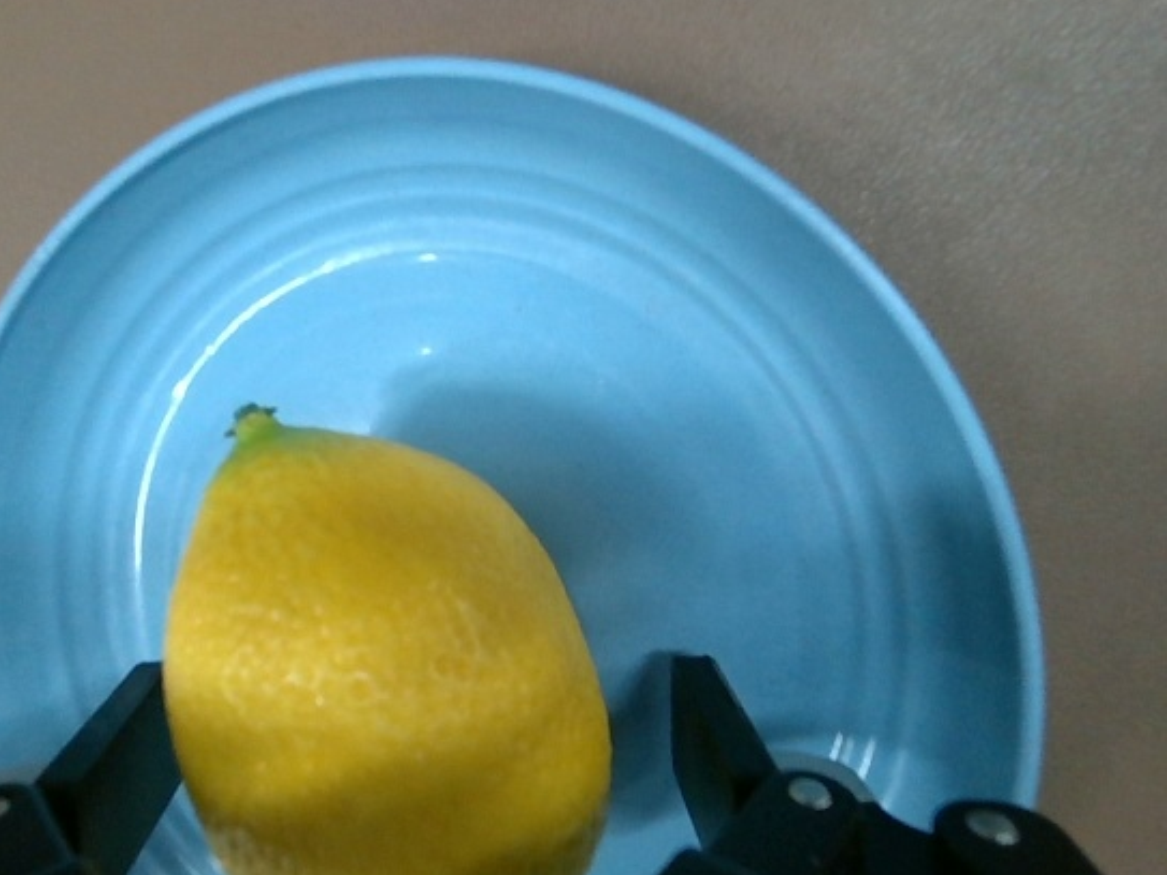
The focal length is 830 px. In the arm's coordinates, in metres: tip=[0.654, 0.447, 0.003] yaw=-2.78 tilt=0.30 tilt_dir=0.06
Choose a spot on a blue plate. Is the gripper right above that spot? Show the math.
Blue plate: at (695, 388)
Where the gripper would land: (429, 669)
Offset right in the picture ~ 0.051 m
Offset up in the picture ~ 0.056 m
Picture right, in the arm's axes = (cos(yaw), sin(yaw)) = (cos(-2.78), sin(-2.78)) = (-0.935, -0.354)
Picture up, in the arm's axes = (-sin(yaw), cos(yaw)) = (0.354, -0.935)
Move = offset right * picture right + offset up * picture up = 0.051 * (-0.935, -0.354) + 0.056 * (0.354, -0.935) = (-0.028, -0.070) m
New position = tip + move = (0.654, 0.447) + (-0.028, -0.070) = (0.626, 0.377) m
Length of the move = sqrt((-0.028)**2 + (-0.070)**2) = 0.075 m
Lined up (within 0.02 m)? 0.075 >= 0.02, so no
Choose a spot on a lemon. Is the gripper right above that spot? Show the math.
Lemon: at (383, 665)
Where the gripper would land: (429, 669)
Offset right in the picture ~ 0.014 m, ignoring height (the point only appears left of the landing spot because of the viewpoint)
Offset up in the picture ~ 0.023 m
Picture right, in the arm's axes = (cos(yaw), sin(yaw)) = (cos(-2.78), sin(-2.78)) = (-0.935, -0.354)
Picture up, in the arm's axes = (-sin(yaw), cos(yaw)) = (0.354, -0.935)
Move = offset right * picture right + offset up * picture up = 0.014 * (-0.935, -0.354) + 0.023 * (0.354, -0.935) = (-0.005, -0.026) m
New position = tip + move = (0.654, 0.447) + (-0.005, -0.026) = (0.649, 0.421) m
Length of the move = sqrt((-0.005)**2 + (-0.026)**2) = 0.026 m
Lined up (within 0.02 m)? 0.026 >= 0.02, so no
